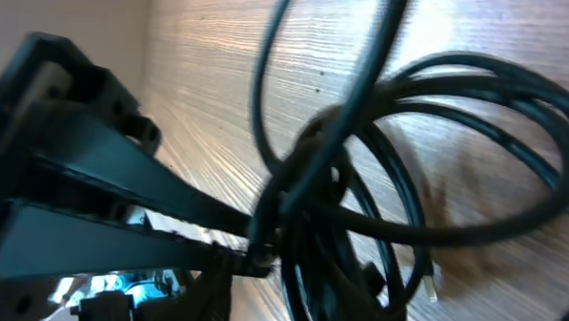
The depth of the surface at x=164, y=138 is six hundred thirty-one millimetres.
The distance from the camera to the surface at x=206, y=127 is four hundred fifty millimetres.
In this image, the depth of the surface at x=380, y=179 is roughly two hundred ten millimetres.
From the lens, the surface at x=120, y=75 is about seven hundred sixty-nine millimetres away.
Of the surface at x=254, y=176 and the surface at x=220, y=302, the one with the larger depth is the surface at x=254, y=176.
